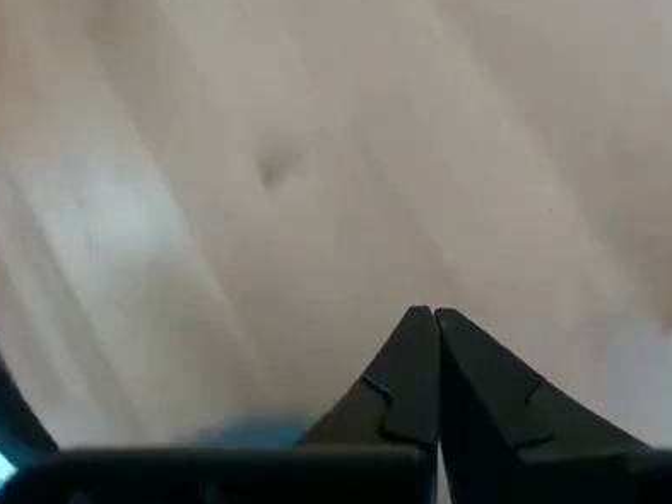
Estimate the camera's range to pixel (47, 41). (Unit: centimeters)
29.7 cm

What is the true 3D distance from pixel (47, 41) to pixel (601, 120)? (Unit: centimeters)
27.6 cm

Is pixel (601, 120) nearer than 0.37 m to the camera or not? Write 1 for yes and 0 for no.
1

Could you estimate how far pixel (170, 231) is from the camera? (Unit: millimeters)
264 mm

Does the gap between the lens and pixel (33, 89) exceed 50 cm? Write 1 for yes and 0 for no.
0

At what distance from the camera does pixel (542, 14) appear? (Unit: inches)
6.5 in

